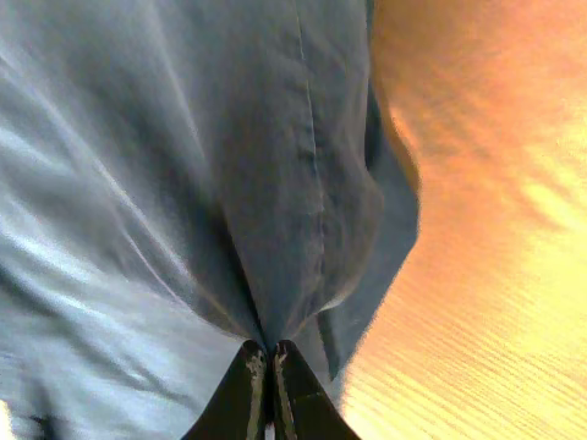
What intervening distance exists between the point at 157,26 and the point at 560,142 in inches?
9.49

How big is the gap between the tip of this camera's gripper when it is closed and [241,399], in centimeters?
3.1

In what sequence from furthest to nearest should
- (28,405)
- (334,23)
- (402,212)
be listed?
(28,405)
(402,212)
(334,23)

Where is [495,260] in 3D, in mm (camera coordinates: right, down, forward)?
(128, 26, 259)

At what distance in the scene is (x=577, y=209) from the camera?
0.825ft

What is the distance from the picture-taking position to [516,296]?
10.45 inches

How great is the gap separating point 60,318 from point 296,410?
264 millimetres

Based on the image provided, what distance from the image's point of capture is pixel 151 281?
9.94 inches

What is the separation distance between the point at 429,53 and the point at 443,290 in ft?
0.479

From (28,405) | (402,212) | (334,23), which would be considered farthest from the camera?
(28,405)

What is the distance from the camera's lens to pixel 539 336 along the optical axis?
0.273 metres

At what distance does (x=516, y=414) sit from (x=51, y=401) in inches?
13.17

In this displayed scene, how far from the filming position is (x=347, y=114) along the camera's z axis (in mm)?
231

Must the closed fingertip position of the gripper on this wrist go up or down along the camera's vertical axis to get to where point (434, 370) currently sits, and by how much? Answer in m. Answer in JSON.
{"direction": "down", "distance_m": 0.070}

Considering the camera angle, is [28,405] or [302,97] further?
[28,405]

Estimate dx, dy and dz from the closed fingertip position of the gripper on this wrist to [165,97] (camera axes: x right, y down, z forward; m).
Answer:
(-0.067, -0.105, 0.129)

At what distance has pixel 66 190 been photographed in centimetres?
24.2

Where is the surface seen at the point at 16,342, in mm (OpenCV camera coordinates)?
(-196, 87, 267)

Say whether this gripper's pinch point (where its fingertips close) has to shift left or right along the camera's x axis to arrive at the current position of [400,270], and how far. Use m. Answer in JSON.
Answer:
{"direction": "right", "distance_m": 0.075}

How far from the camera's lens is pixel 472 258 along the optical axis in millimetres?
259

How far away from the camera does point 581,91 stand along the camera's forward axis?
23.4cm

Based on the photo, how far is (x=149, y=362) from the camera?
0.276 metres

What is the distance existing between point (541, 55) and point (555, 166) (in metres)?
0.065

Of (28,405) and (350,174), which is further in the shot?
(28,405)

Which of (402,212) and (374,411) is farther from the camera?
(374,411)

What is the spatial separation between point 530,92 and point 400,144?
0.254ft

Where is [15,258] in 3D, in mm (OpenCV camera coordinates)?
(-189, 26, 257)
